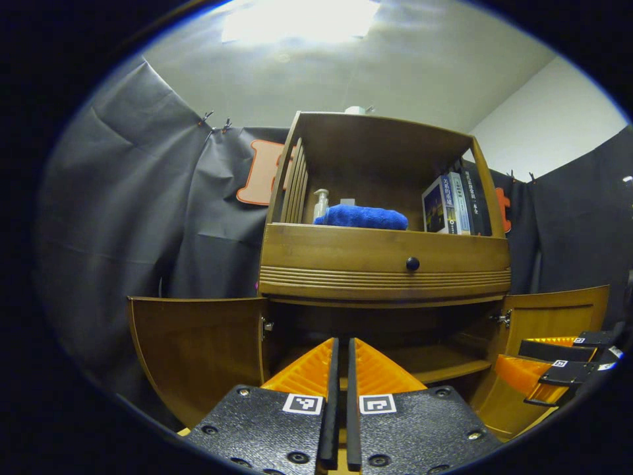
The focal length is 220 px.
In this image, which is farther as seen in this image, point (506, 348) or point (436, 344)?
point (436, 344)

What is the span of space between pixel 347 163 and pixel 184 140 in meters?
0.72

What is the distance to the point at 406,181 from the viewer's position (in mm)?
809

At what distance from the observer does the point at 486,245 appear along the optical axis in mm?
335

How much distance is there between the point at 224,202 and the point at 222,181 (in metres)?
0.12

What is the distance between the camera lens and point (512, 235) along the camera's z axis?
657mm

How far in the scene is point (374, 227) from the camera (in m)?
0.40

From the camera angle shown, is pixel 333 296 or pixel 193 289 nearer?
pixel 333 296

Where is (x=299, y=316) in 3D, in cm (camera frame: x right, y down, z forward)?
(-6.0, 28.5, 62.7)

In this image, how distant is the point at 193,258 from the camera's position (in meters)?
0.65

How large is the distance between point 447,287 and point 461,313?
11.19 inches

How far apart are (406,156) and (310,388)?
80.4 centimetres

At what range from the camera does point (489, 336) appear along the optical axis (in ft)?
1.06

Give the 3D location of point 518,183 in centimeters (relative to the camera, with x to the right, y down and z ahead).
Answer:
(104.6, -33.4, 69.1)

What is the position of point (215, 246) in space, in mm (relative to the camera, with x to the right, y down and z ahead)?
(-369, 36, 705)

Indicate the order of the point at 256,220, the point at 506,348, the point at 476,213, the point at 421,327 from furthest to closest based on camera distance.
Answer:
the point at 256,220 → the point at 421,327 → the point at 476,213 → the point at 506,348

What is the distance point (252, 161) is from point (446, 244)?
88.3 cm

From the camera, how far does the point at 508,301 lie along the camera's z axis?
287mm

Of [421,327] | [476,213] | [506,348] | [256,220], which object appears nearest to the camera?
[506,348]

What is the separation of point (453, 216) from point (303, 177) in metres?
0.57

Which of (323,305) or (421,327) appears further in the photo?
(421,327)

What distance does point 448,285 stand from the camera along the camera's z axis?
32.5cm

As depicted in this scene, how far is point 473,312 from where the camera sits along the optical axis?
420mm
